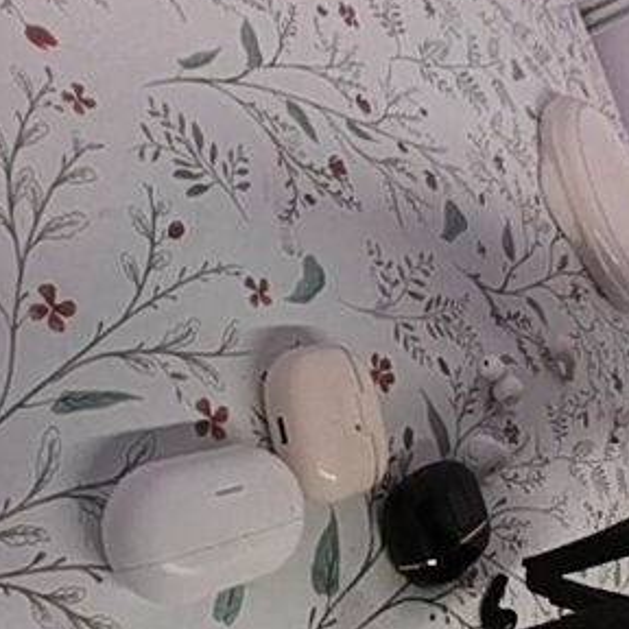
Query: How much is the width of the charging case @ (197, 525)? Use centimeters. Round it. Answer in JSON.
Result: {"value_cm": 4}
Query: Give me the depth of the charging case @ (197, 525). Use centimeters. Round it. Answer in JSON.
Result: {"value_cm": 19}
